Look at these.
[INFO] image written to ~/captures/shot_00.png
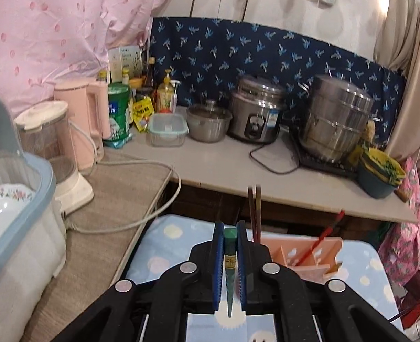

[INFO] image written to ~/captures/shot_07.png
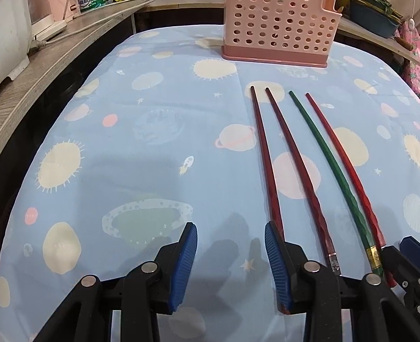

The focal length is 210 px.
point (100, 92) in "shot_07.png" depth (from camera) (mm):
258
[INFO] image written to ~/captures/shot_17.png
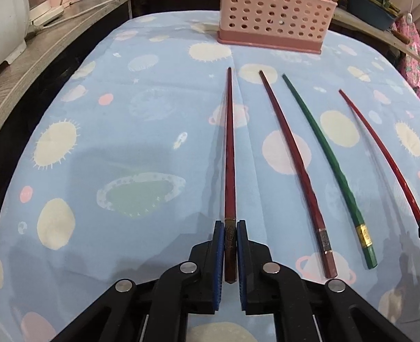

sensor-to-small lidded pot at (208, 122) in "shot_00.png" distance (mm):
794
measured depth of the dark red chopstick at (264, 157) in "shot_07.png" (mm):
185
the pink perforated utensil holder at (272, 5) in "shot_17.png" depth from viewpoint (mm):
233
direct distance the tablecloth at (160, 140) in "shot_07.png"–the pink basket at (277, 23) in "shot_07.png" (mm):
237
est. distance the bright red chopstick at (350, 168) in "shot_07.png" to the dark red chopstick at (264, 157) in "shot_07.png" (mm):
89
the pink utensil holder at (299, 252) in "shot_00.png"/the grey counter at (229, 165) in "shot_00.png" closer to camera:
pink utensil holder
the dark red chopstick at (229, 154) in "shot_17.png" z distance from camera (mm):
173
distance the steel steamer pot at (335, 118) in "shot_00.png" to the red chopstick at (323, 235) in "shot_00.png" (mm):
519
